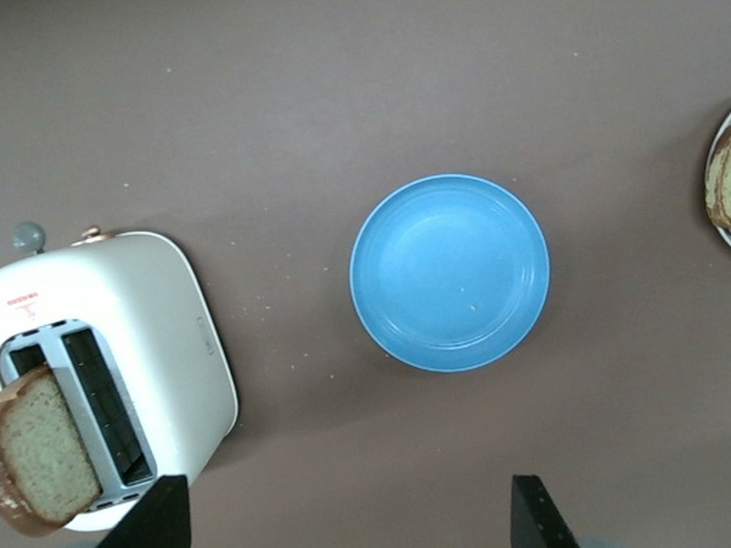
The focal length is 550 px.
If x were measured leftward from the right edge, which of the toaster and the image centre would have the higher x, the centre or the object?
the object

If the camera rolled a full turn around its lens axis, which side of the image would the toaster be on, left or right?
left

